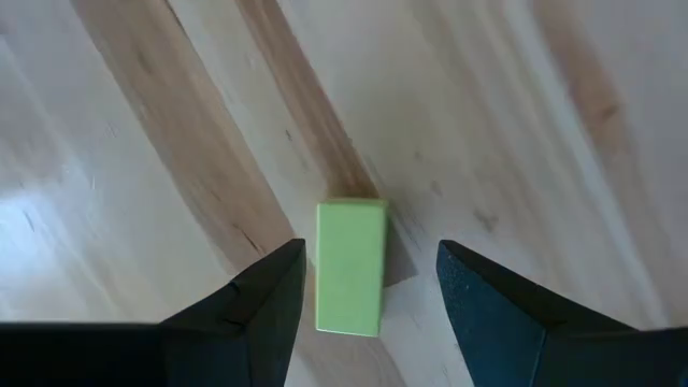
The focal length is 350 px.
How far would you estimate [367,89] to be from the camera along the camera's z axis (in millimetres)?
152

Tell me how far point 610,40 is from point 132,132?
215 millimetres

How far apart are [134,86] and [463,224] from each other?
0.169m

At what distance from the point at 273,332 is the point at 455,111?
0.118 metres

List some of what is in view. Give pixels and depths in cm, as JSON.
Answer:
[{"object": "yellow-green block", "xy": [352, 267], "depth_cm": 15.2}]

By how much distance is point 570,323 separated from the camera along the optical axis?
2.38 inches

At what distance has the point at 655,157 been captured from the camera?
0.459 ft

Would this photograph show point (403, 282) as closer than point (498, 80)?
No

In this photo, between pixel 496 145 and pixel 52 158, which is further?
pixel 52 158

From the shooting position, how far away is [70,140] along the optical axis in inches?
6.98

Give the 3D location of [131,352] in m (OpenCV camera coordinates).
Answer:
(-0.022, 0.016, 0.035)

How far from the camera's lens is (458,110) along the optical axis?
0.485 feet

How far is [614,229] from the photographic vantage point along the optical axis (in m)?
0.147

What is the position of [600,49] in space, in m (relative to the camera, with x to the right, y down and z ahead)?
(0.100, -0.058, 0.136)

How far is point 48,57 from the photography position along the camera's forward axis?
17.1 cm

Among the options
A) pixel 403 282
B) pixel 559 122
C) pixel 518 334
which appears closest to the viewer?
pixel 518 334

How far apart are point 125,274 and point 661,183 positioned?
0.844ft

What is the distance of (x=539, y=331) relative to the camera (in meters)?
0.062
